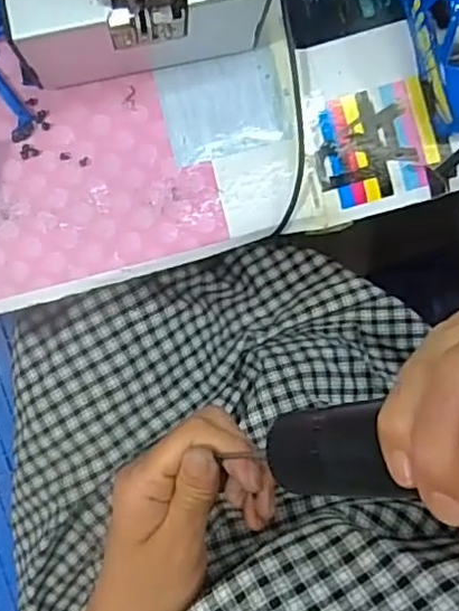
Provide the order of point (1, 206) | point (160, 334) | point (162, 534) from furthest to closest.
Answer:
1. point (160, 334)
2. point (1, 206)
3. point (162, 534)

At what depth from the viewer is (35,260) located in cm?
38.1

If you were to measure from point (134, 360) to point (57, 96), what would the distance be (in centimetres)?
18.5

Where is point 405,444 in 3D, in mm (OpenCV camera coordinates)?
(53, 42, 208)

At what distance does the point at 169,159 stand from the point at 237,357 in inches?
7.67

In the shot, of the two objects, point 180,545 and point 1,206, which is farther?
point 1,206

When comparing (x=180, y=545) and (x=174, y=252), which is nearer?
(x=180, y=545)

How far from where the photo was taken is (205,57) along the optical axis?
385 mm

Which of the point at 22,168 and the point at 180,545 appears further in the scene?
the point at 22,168

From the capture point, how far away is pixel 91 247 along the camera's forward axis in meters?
0.383

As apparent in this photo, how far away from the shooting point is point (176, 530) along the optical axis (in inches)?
12.51

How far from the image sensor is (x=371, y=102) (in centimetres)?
39.4

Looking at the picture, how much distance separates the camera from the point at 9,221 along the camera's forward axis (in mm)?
378

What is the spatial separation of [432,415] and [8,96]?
0.298 m

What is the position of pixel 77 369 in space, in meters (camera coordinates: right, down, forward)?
(-0.107, 0.045, 0.456)

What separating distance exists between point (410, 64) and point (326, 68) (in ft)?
0.155

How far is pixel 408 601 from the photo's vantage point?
0.280 meters

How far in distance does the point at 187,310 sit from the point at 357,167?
170mm

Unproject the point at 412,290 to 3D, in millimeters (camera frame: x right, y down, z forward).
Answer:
(272, -22, 1038)

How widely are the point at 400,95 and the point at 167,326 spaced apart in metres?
0.215

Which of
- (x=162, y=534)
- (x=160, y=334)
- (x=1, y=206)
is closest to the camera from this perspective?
(x=162, y=534)

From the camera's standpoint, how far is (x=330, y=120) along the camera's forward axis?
0.393 meters

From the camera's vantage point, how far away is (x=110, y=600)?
1.060ft
